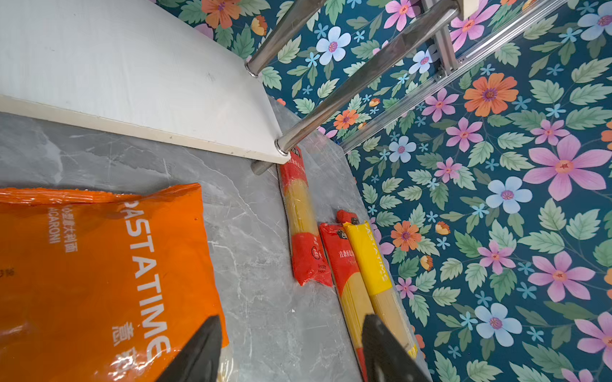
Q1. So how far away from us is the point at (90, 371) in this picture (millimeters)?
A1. 135 millimeters

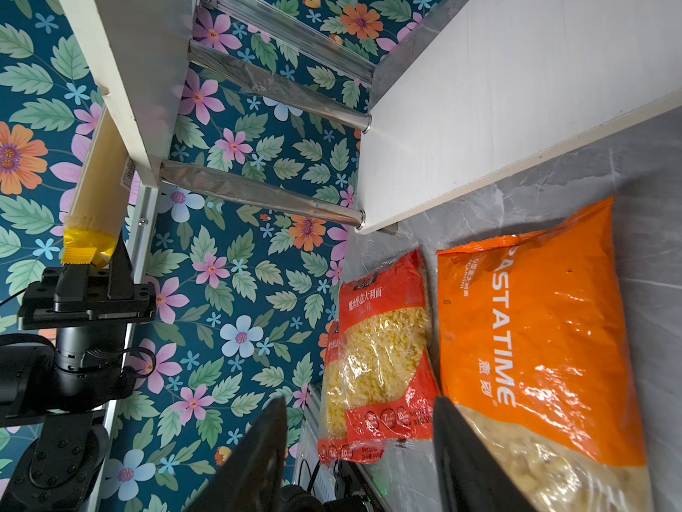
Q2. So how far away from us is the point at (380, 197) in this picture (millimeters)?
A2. 406 millimeters

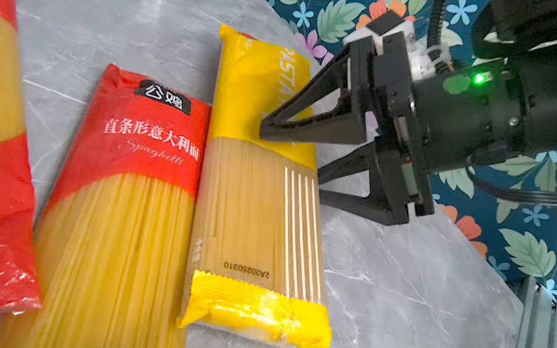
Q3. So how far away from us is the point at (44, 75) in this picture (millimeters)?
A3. 297 millimeters

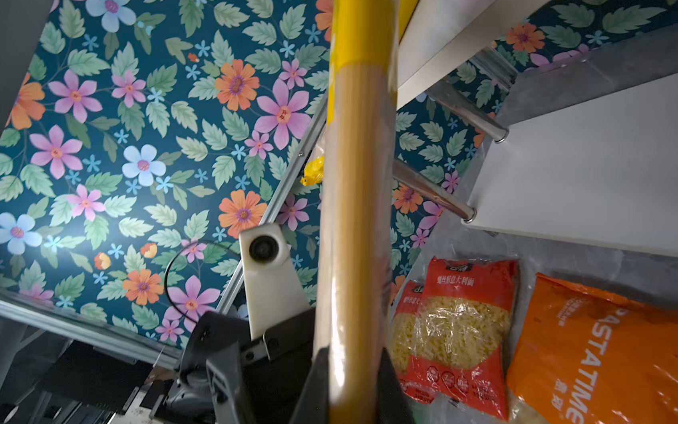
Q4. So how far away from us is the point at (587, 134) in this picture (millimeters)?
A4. 351 millimeters

